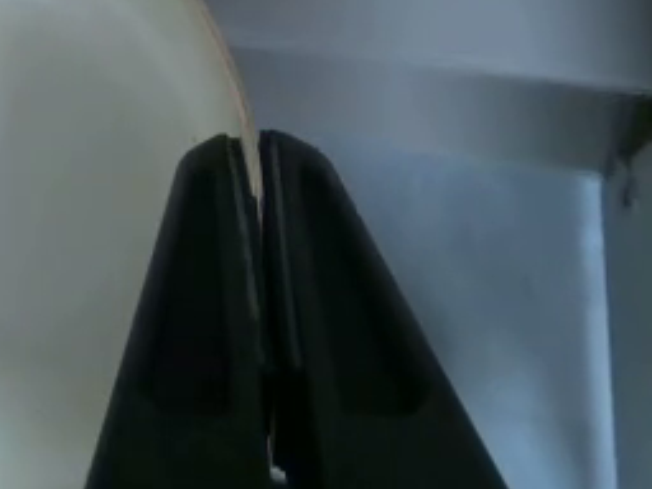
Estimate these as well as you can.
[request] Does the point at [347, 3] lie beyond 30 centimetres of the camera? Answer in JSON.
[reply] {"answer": true}
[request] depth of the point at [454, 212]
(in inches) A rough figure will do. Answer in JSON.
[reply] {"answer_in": 37}
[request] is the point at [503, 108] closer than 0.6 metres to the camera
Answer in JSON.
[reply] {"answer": false}
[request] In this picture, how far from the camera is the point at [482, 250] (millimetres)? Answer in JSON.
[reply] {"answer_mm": 946}
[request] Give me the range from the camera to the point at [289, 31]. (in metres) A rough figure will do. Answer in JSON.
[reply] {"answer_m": 0.54}
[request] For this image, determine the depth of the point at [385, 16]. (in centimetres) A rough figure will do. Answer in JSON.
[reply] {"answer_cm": 54}
